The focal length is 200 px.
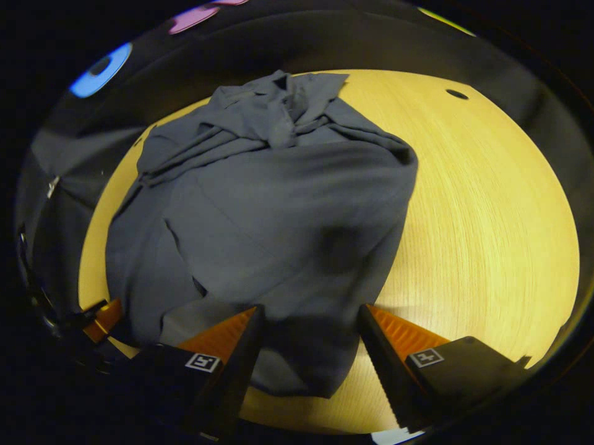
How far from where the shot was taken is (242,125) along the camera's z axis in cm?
23.5

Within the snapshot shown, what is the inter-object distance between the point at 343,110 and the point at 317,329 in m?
0.273

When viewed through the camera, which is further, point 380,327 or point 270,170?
point 270,170

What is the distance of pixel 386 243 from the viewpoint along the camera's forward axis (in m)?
0.143

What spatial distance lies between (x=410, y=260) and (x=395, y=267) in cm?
1.5

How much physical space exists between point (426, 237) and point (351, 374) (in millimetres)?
141

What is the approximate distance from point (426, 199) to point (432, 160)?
0.064 m

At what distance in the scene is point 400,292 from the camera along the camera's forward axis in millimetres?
128

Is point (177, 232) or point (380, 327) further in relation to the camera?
point (177, 232)

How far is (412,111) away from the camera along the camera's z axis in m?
0.216

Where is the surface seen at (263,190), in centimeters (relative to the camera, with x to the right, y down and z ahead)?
(-3.1, -3.4, 17.7)

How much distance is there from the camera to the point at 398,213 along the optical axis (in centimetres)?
14.8

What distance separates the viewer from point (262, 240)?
0.507 ft

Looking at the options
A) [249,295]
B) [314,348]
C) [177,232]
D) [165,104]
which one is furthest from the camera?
[165,104]

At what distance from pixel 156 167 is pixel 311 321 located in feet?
1.052

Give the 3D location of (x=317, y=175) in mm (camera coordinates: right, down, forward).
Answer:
(17, -47, 169)

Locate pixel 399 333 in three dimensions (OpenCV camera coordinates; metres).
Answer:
(0.058, 0.072, 0.086)

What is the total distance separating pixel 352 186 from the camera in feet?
0.518

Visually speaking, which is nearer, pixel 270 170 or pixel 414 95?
pixel 270 170

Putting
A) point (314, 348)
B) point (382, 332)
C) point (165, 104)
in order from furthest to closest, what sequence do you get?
point (165, 104)
point (314, 348)
point (382, 332)

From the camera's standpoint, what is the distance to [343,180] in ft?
0.530

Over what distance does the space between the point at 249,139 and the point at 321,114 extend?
0.100 m

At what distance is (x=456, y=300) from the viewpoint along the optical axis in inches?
4.26
